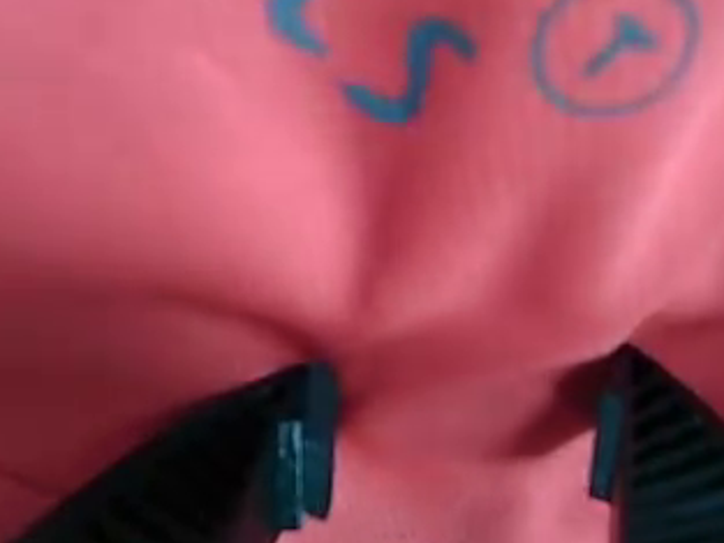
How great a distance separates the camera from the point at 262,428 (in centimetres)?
11.4

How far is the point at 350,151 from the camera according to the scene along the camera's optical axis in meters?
0.105

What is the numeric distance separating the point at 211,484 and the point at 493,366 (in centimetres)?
3.9

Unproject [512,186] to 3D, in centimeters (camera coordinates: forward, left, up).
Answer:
(10.9, -1.6, 0.9)

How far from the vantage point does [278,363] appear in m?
0.122

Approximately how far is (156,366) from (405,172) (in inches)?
1.43

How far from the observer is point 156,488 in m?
0.104

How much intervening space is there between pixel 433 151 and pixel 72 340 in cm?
4.5

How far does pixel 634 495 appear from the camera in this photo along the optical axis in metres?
0.101

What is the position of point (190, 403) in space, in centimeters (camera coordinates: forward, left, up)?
(12.2, 2.0, -1.5)

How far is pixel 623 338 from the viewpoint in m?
0.128

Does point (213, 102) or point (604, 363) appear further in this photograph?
point (604, 363)

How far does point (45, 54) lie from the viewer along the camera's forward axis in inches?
3.58

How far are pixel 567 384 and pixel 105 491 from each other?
0.189 ft

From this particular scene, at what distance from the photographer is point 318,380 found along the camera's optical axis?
122mm

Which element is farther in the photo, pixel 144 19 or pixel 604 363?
pixel 604 363

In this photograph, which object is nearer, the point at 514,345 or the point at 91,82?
the point at 91,82
